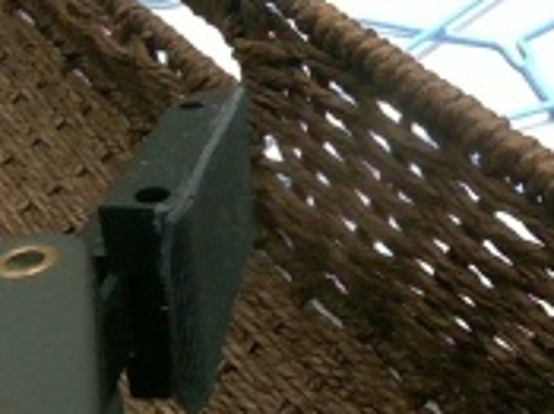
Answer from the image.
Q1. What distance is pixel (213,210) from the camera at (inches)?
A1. 3.6 in.

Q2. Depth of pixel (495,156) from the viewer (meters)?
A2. 0.135 m.

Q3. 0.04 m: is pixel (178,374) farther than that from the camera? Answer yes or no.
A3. Yes.

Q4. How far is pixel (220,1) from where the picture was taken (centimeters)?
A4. 19.2 cm.

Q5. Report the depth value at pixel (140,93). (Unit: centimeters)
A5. 27.0 cm.

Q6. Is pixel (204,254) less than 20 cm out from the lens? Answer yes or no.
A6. Yes.

